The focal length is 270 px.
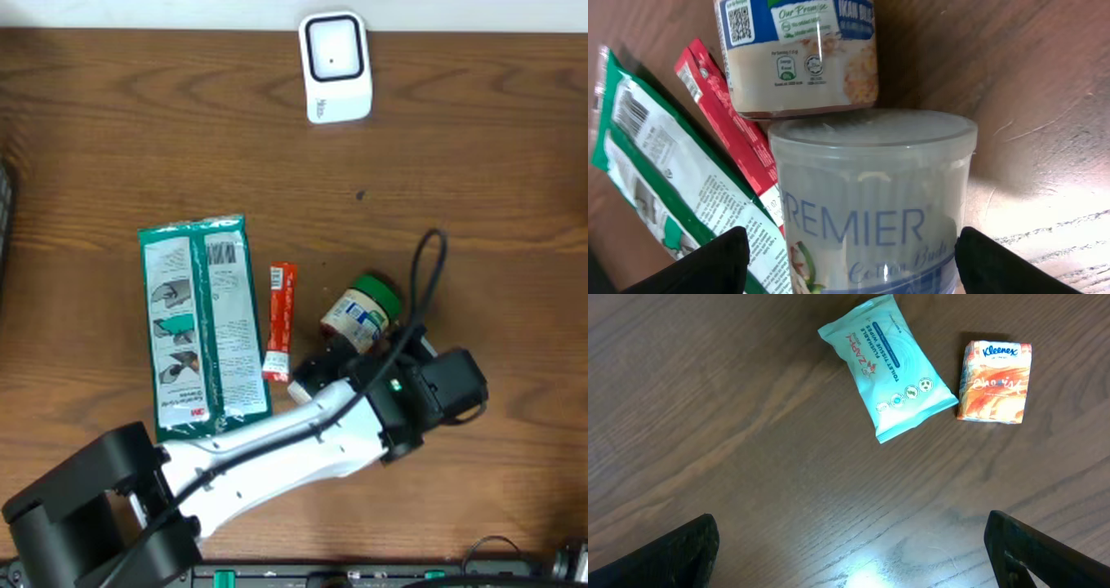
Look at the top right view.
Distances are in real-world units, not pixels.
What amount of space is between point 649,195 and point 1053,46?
30.3 centimetres

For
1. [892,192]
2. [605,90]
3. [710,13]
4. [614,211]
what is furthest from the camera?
[614,211]

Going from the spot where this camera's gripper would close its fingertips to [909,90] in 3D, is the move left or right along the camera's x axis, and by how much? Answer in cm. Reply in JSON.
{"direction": "right", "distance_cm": 3.1}

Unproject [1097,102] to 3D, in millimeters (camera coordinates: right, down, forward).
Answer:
(101, -18, 107)

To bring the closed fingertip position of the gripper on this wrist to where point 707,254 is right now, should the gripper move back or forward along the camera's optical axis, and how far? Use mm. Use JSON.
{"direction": "back", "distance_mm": 24}

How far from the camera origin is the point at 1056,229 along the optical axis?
0.124 meters

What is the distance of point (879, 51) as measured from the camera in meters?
0.140

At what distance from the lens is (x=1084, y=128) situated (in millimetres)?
111

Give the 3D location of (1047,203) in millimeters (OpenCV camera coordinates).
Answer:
(92, 26, 123)

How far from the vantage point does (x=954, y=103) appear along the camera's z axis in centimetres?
13.0

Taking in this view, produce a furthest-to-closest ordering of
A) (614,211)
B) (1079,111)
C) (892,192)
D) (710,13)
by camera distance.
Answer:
(614,211) → (710,13) → (1079,111) → (892,192)

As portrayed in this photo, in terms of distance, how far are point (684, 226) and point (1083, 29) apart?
28.2cm

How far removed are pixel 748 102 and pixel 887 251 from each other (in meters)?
0.071

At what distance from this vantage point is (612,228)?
0.320 metres

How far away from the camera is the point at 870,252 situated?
82 mm

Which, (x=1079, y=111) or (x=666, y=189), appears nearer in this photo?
(x=1079, y=111)

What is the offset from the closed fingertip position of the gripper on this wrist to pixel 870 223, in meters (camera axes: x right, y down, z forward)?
(0.007, -0.011, -0.016)

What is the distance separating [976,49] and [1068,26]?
0.111ft

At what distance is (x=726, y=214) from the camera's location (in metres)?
0.202

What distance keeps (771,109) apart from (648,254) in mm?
315

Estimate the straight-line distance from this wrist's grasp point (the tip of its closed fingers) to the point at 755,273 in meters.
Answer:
0.142

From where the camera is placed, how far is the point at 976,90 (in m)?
0.125

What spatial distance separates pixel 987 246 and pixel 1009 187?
0.065 m

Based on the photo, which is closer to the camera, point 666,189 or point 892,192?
point 892,192

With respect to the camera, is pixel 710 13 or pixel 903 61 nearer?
pixel 903 61

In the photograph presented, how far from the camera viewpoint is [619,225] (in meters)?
0.310

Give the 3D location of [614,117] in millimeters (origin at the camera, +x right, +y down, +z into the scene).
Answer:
(-216, -28, 239)
